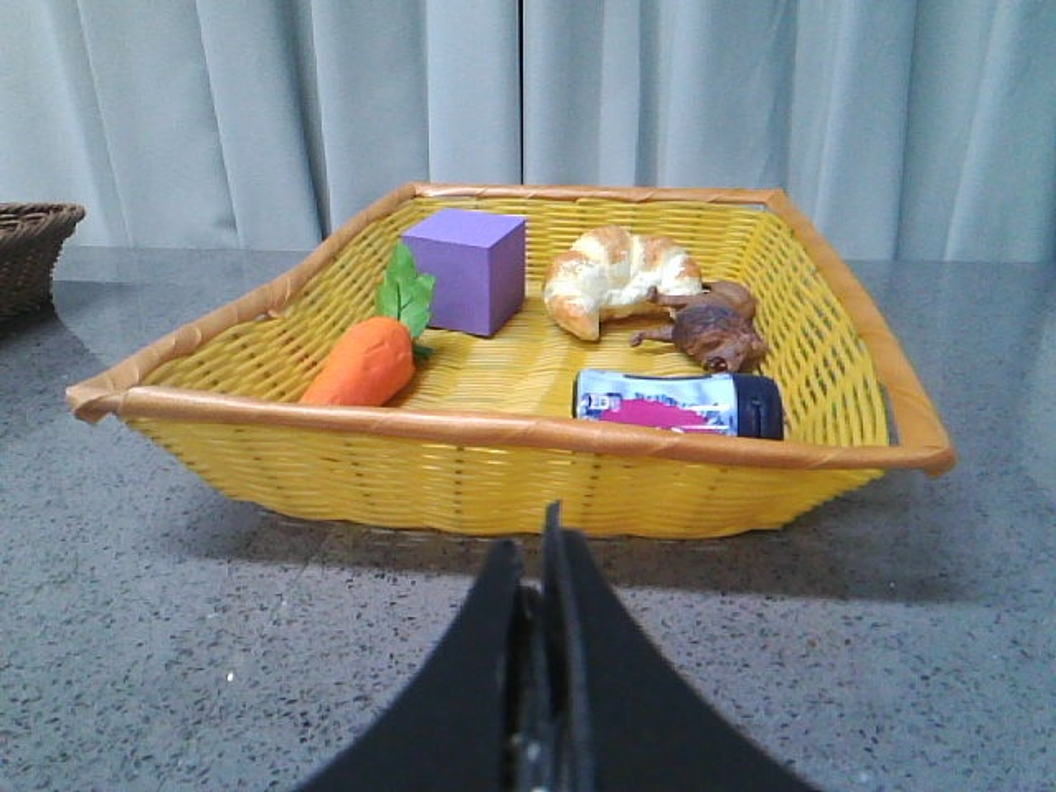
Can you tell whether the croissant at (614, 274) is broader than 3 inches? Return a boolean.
false
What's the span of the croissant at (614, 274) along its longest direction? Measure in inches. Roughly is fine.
4 inches
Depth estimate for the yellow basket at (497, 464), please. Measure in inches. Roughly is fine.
10 inches
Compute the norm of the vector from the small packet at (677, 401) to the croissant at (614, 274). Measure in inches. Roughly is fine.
8 inches
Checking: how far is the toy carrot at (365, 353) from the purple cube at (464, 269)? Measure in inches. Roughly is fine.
4 inches
